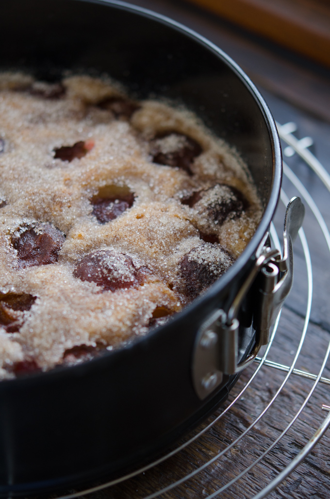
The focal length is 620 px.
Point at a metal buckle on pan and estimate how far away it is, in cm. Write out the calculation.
Location: (264, 311)
Edge pixels: (198, 396), (303, 204)
Size in the image = √((303 - 198)² + (396 - 204)²) = 219 px
Real size ≈ 7.2 cm
Depth = focal length × real size / size in the image = 620 × 7.2 / 219 = 20.4 cm
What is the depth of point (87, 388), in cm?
18.4
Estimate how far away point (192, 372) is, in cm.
20.1
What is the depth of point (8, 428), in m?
0.19
